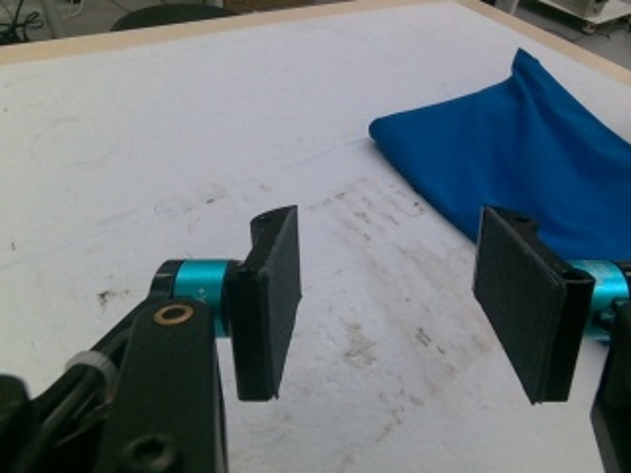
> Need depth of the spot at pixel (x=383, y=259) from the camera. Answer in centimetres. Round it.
23 cm
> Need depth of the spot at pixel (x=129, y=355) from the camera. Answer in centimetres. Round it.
6 cm
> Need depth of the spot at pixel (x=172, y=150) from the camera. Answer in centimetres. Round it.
28 cm
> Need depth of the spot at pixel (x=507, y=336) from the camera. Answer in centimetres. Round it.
9 cm
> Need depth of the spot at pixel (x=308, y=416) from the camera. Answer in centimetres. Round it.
17 cm
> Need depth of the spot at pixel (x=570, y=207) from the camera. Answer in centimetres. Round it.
26 cm
